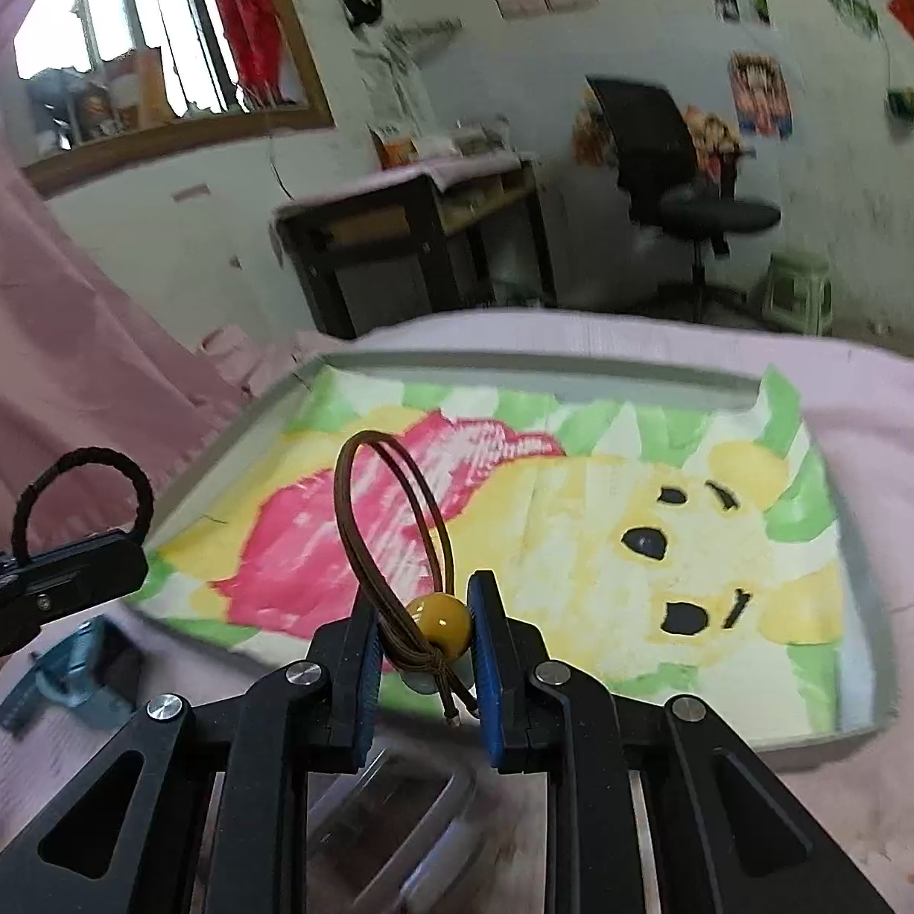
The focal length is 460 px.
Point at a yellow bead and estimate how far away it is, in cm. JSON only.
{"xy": [445, 617], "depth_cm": 10.3}
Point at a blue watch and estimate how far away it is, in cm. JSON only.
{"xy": [75, 676], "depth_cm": 14.0}
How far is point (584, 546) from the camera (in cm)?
20.4
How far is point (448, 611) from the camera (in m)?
0.10
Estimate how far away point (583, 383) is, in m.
0.30
